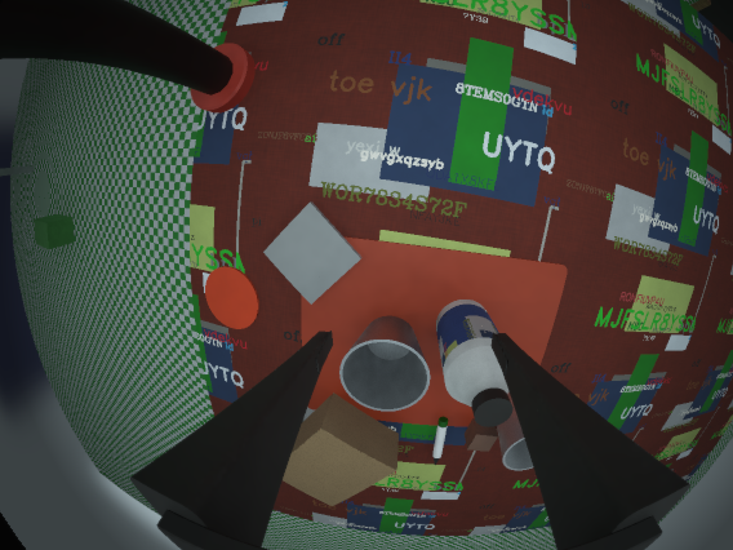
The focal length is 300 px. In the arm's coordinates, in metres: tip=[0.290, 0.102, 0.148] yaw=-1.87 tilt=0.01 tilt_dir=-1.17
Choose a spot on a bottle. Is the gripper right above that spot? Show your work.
Bottle: pixel (472, 362)
Going straight down, the gripper lands at: (412, 253)
Offset right in the picture ≈ 0.050 m
Offset up in the picture ≈ -0.063 m
Picture right, in the arm's axes = (cos(yaw), sin(yaw)) = (cos(-1.87), sin(-1.87)) = (-0.295, -0.956)
Picture up, in the arm's axes = (-sin(yaw), cos(yaw)) = (0.956, -0.295)
Move = offset right * picture right + offset up * picture up = 0.050 * (-0.295, -0.956) + (-0.063) * (0.956, -0.295) = (-0.075, -0.029) m
Target = tip + move = (0.290, 0.102) + (-0.075, -0.029) = (0.215, 0.073) m
Distance to move = sqrt((-0.075)^2 + (-0.029)^2) = 0.080 m
Lined up (within 0.02 m)? 0.080 >= 0.02, so no
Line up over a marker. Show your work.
Marker: pixel (439, 438)
Going straight down, the gripper lands at: (412, 253)
Offset right in the picture ≈ 0.042 m
Offset up in the picture ≈ -0.269 m
Picture right, in the arm's axes = (cos(yaw), sin(yaw)) = (cos(-1.87), sin(-1.87)) = (-0.295, -0.956)
Picture up, in the arm's axes = (-sin(yaw), cos(yaw)) = (0.956, -0.295)
Move = offset right * picture right + offset up * picture up = 0.042 * (-0.295, -0.956) + (-0.269) * (0.956, -0.295) = (-0.270, 0.039) m
Target = tip + move = (0.290, 0.102) + (-0.270, 0.039) = (0.020, 0.141) m
Distance to move = sqrt((-0.270)^2 + 0.039^2) = 0.273 m
Lined up before the move (within 0.02 m)? 0.273 >= 0.02, so no
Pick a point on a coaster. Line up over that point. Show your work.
Coaster: pixel (231, 297)
Going straight down, the gripper lands at: (412, 253)
Offset right in the picture ≈ -0.235 m
Offset up in the picture ≈ -0.061 m
Picture right, in the arm's axes = (cos(yaw), sin(yaw)) = (cos(-1.87), sin(-1.87)) = (-0.295, -0.956)
Picture up, in the arm's axes = (-sin(yaw), cos(yaw)) = (0.956, -0.295)
Move = offset right * picture right + offset up * picture up = -0.235 * (-0.295, -0.956) + (-0.061) * (0.956, -0.295) = (0.011, 0.243) m
Target = tip + move = (0.290, 0.102) + (0.011, 0.243) = (0.301, 0.345) m
Distance to move = sqrt(0.011^2 + 0.243^2) = 0.243 m
Lined up before the move (within 0.02 m)? 0.243 >= 0.02, so no
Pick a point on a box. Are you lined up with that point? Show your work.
Box: pixel (341, 452)
Going straight down, the gripper lands at: (412, 253)
Offset right in the picture ≈ -0.086 m
Offset up in the picture ≈ -0.239 m
Picture right, in the arm's axes = (cos(yaw), sin(yaw)) = (cos(-1.87), sin(-1.87)) = (-0.295, -0.956)
Picture up, in the arm's axes = (-sin(yaw), cos(yaw)) = (0.956, -0.295)
Move = offset right * picture right + offset up * picture up = -0.086 * (-0.295, -0.956) + (-0.239) * (0.956, -0.295) = (-0.203, 0.153) m
Target = tip + move = (0.290, 0.102) + (-0.203, 0.153) = (0.087, 0.255) m
Distance to move = sqrt((-0.203)^2 + 0.153^2) = 0.254 m
Lined up (within 0.02 m)? 0.254 >= 0.02, so no
